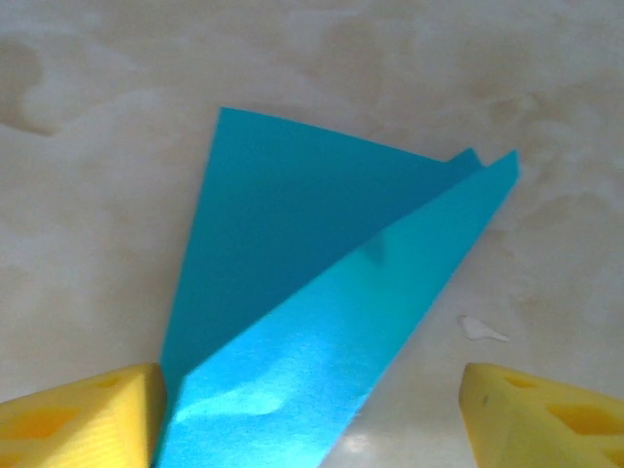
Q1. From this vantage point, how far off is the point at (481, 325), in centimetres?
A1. 11.7

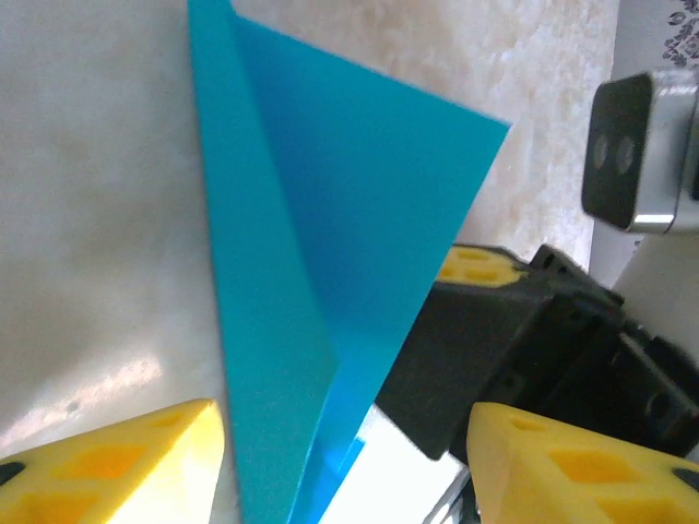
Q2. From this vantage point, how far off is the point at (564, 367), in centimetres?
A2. 11.9

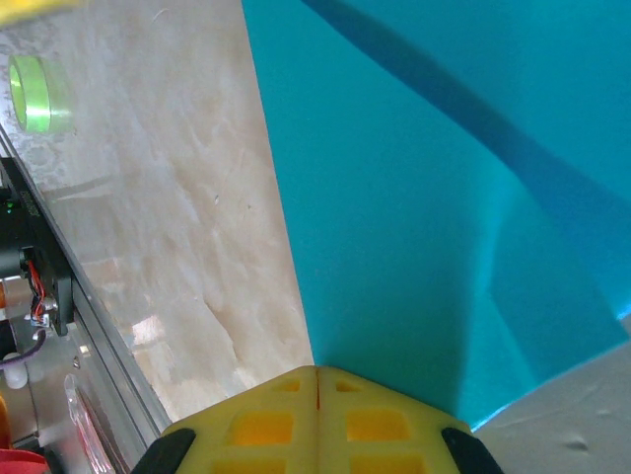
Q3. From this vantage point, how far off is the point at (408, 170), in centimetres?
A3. 6.6

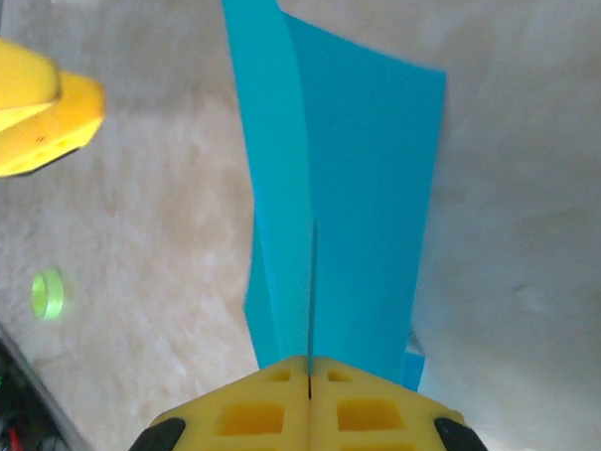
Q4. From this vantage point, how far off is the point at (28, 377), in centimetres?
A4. 39.1

